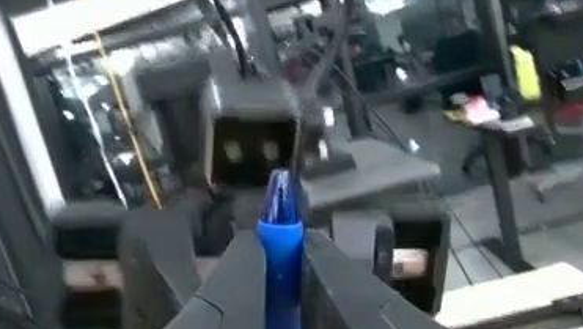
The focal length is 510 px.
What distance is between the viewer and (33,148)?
10.832 feet

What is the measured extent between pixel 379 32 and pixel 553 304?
125.18 inches

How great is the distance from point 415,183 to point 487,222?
2.58m

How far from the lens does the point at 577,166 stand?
349.3 cm

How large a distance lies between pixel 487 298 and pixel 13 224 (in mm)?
2996

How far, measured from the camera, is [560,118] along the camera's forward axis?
2.27 metres

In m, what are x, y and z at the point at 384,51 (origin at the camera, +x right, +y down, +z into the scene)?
(0.635, -0.795, 3.673)

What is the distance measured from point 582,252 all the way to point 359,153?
80.94 inches

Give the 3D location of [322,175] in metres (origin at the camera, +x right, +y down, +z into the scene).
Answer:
(0.065, 0.024, 1.143)

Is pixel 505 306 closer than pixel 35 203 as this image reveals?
Yes

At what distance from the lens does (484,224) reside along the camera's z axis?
3350 millimetres

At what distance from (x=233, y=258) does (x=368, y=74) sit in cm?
369.3

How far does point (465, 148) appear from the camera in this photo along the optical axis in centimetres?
372.9

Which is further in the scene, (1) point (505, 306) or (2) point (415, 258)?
(1) point (505, 306)

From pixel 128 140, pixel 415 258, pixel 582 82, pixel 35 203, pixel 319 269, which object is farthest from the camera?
pixel 128 140

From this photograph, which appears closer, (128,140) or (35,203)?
(35,203)

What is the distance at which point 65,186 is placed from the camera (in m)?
3.49

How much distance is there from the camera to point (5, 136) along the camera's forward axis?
308.6 centimetres

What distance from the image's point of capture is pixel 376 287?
0.08 metres

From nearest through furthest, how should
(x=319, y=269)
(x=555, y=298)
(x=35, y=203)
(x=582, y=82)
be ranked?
(x=319, y=269) → (x=555, y=298) → (x=582, y=82) → (x=35, y=203)

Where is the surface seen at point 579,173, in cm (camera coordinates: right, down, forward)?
(180.7, 6.0, 343.9)

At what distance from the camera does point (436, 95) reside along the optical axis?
3.69m

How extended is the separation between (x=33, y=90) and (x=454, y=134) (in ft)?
9.88
